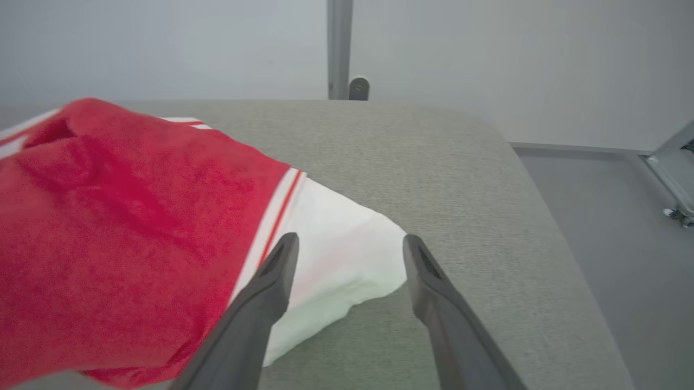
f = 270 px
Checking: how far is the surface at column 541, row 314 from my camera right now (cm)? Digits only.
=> 19.7
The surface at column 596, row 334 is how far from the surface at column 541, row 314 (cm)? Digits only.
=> 4.3
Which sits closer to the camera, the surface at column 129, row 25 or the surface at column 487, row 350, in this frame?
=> surface at column 487, row 350
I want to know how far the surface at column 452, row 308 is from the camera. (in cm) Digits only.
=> 7.2
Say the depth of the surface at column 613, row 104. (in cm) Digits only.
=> 63.7
